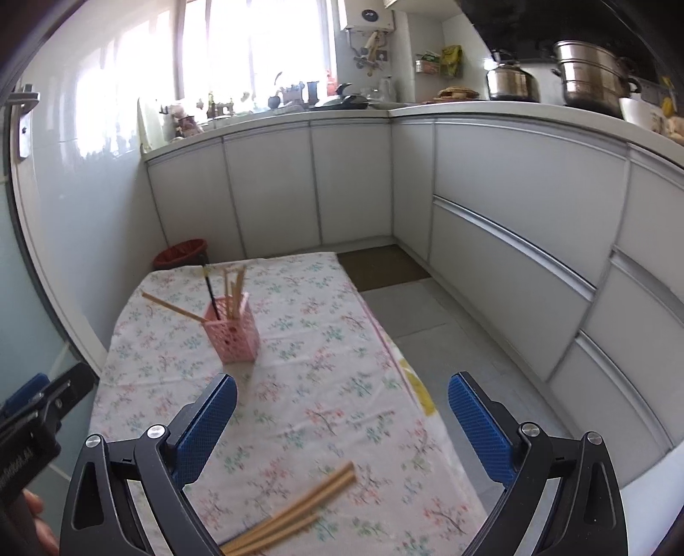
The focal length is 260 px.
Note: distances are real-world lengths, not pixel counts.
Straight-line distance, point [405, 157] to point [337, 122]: 36 centimetres.
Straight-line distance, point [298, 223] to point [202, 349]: 93 centimetres.
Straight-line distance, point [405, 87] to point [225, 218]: 136 centimetres.
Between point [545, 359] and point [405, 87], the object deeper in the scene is point [405, 87].
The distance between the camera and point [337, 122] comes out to 102 centimetres.
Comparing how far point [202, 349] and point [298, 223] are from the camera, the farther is point [298, 223].
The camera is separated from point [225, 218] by 113 centimetres.
